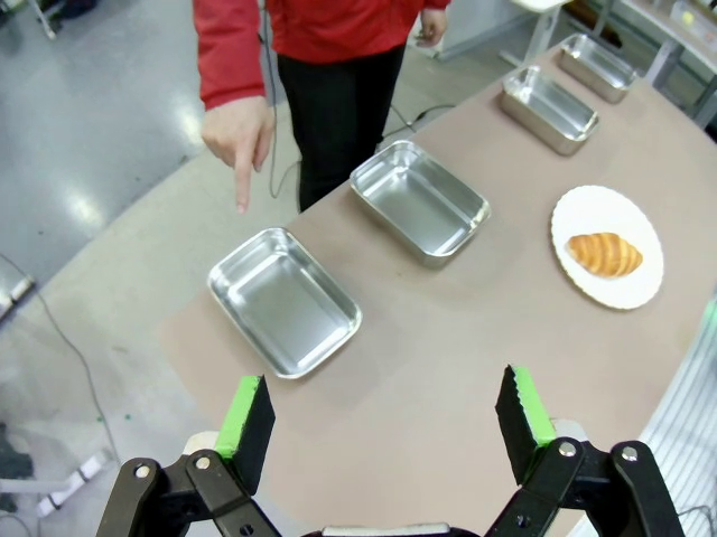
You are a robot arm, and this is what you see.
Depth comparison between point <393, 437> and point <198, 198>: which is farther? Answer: point <198, 198>
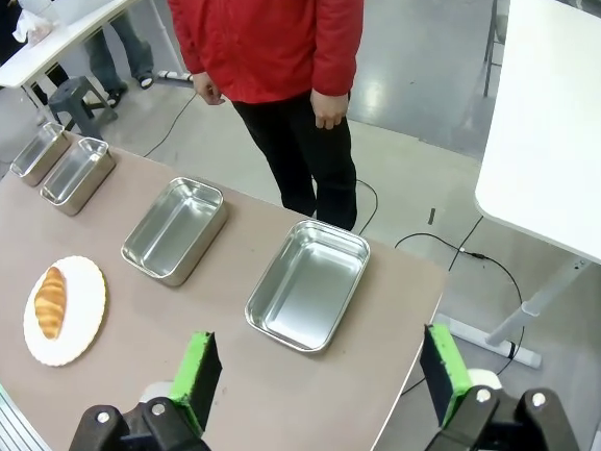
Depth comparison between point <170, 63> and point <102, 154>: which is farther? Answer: point <170, 63>
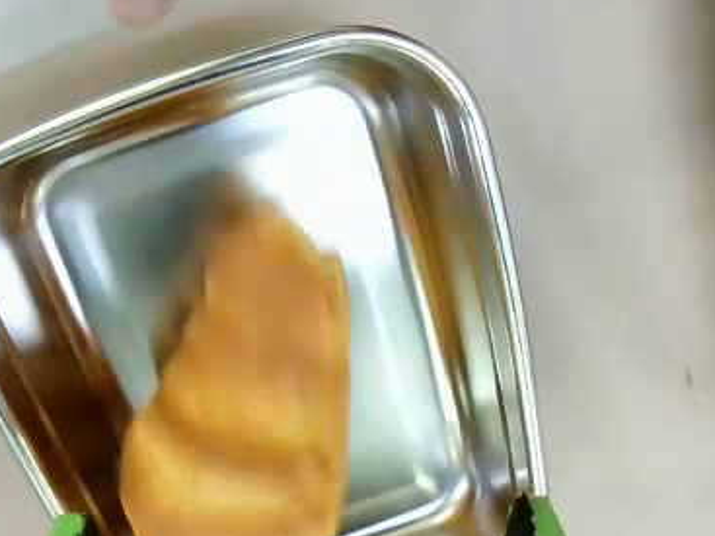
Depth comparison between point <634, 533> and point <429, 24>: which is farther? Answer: point <634, 533>
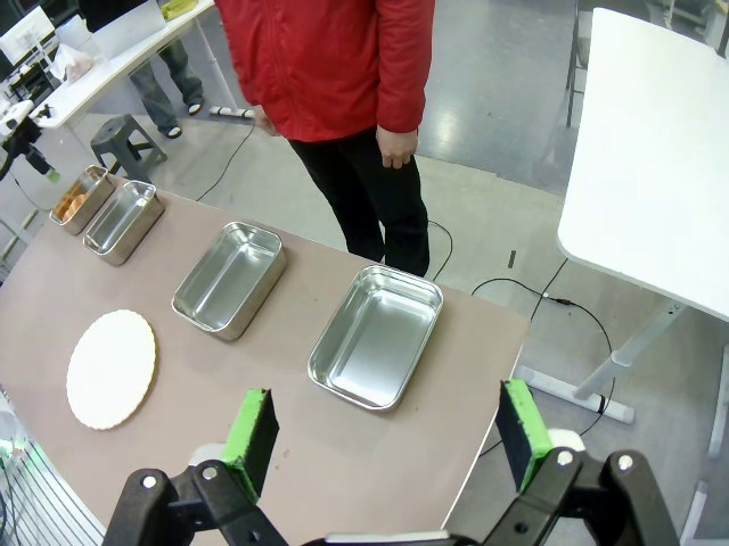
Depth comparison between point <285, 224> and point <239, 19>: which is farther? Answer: point <285, 224>
